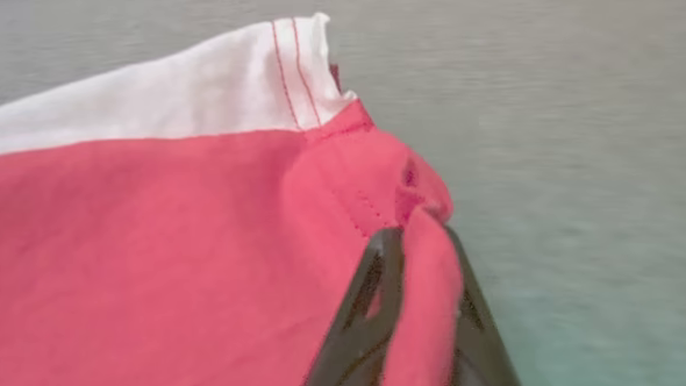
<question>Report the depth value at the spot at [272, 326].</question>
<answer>Its depth is about 12.9 cm.</answer>
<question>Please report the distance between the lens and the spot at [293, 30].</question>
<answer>About 16.0 cm.</answer>
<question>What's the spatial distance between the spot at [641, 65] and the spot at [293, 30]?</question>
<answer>I get 11.2 cm.</answer>
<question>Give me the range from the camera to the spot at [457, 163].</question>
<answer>Around 15.9 cm.</answer>
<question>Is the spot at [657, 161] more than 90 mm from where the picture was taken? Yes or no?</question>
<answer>Yes.</answer>
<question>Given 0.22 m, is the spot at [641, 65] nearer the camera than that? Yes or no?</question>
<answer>Yes.</answer>
